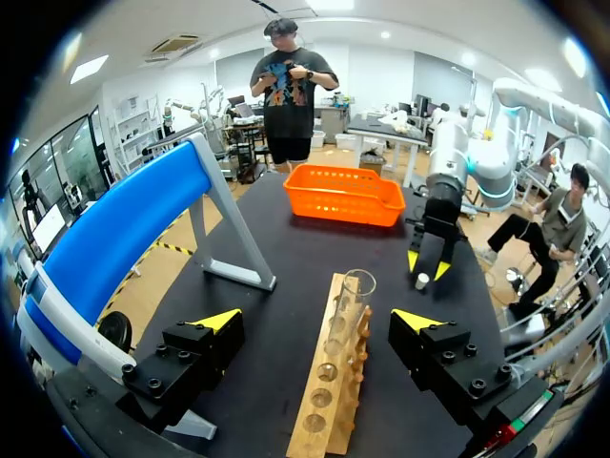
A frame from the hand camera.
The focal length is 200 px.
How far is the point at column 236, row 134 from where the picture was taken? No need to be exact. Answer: About 253 cm.
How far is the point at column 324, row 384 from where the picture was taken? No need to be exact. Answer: About 17 cm.
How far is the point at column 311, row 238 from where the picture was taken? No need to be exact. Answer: About 46 cm.
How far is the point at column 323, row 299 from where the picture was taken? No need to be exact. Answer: About 34 cm.
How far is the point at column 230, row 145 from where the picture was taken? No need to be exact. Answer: About 269 cm.
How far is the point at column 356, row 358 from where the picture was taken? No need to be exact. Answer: About 20 cm.
